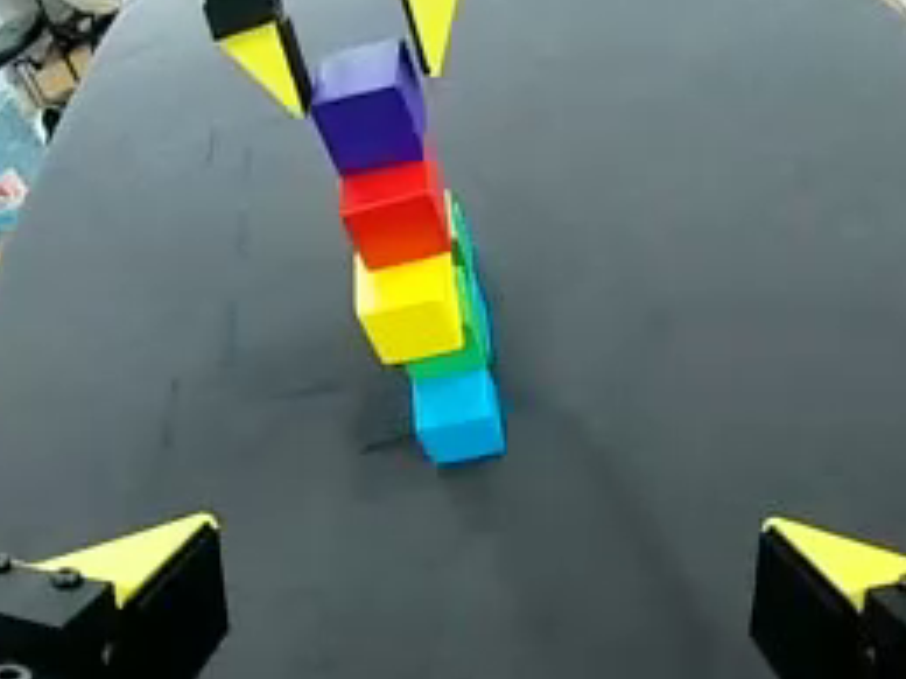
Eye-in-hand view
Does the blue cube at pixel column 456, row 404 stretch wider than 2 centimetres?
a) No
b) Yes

b) Yes

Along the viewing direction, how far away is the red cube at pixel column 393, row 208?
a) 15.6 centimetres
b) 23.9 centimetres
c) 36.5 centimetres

b) 23.9 centimetres

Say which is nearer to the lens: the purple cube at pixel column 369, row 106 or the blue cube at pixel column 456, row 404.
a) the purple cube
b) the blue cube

a) the purple cube

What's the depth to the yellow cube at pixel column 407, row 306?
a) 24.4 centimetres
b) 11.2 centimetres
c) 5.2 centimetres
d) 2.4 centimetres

a) 24.4 centimetres

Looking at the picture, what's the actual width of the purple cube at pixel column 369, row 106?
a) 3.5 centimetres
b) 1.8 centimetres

a) 3.5 centimetres

